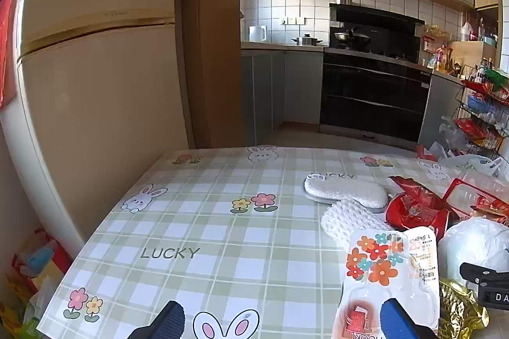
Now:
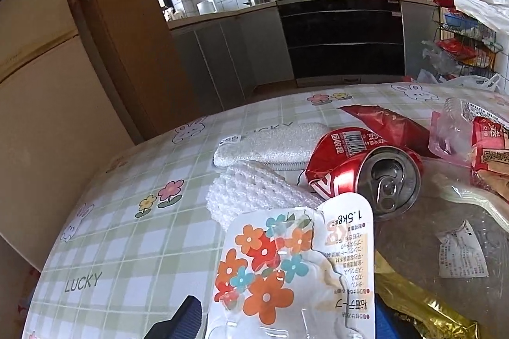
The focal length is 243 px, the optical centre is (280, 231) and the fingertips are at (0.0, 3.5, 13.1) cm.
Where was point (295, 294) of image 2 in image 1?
[398, 271]
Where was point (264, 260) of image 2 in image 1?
[377, 255]
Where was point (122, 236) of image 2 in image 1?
[219, 224]
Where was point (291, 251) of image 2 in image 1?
[392, 251]
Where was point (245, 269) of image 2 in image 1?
[366, 259]
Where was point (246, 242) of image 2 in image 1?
[364, 245]
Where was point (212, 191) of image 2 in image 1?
[331, 212]
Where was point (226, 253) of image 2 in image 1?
[352, 250]
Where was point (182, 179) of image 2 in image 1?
[273, 194]
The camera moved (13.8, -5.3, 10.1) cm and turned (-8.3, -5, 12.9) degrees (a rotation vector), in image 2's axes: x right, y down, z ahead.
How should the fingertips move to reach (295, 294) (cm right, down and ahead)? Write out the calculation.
In image 1: (398, 271)
Lens distortion: too large to triangulate
Depth by eye ≈ 12.2 cm
Right of the camera = (x - centre x) * depth / focal length = (295 - 280) * 12.2 / 243 = 0.8 cm
Down from the camera = (y - centre y) * depth / focal length = (294 - 231) * 12.2 / 243 = 3.2 cm
From the fingertips = (right, down, depth) - fingertips = (0.8, 3.2, 12.2) - (0.0, 3.5, 13.1) = (0.8, -0.3, -0.9) cm
Between the fingers? yes
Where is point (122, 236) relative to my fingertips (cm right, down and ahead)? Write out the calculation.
In image 1: (219, 224)
Lens distortion: too large to triangulate
Depth by eye ≈ 26.8 cm
Right of the camera ≈ -20.6 cm
Down from the camera ≈ 0.6 cm
From the fingertips = (right, down, depth) - fingertips = (-20.6, 0.6, 26.8) - (0.0, 3.5, 13.1) = (-20.6, -2.9, 13.7) cm
Between the fingers? no
